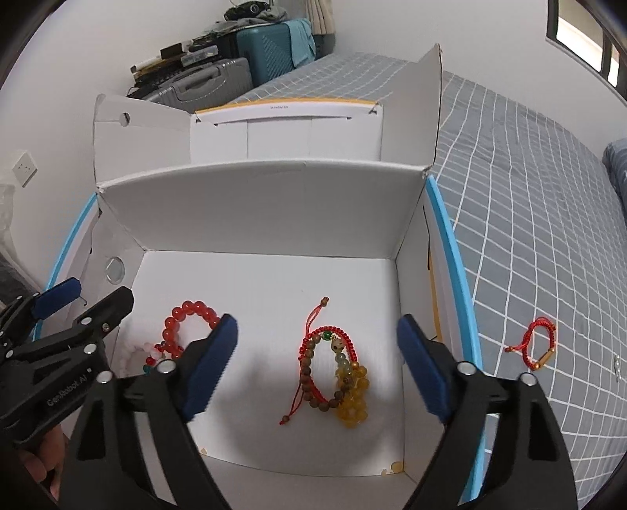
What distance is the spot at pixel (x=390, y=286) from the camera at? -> About 243 mm from the camera.
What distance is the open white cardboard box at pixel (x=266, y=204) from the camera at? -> About 204 mm from the camera.
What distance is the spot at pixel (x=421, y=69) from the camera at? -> About 166 mm from the camera.
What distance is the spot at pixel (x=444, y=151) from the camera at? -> About 429 mm from the camera.
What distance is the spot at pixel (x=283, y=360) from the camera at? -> About 204 mm from the camera.
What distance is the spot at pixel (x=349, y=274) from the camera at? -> About 252 mm from the camera.
